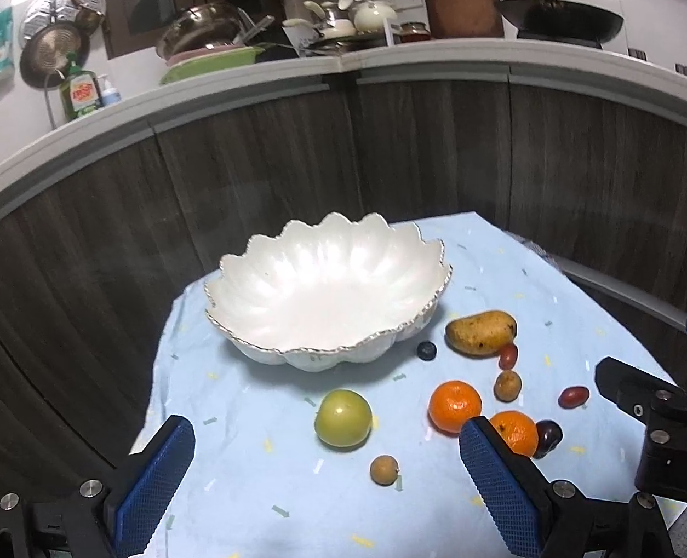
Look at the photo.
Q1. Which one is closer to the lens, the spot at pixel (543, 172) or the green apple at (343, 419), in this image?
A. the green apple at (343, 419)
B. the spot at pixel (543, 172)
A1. A

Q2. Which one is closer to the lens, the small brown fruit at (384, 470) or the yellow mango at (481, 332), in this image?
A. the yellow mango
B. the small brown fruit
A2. B

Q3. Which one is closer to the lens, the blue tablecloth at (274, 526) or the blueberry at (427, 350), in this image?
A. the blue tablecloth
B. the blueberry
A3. A

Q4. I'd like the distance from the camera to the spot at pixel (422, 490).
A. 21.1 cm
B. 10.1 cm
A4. A

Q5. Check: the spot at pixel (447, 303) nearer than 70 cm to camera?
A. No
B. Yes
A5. B

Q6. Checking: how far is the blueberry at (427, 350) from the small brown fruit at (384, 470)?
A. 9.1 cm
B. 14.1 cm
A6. B

